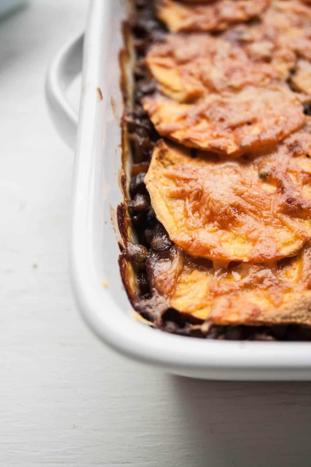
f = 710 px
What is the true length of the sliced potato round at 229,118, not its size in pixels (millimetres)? 77 millimetres
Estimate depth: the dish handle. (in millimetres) 358 millimetres
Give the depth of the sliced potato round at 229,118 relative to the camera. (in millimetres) 362 millimetres
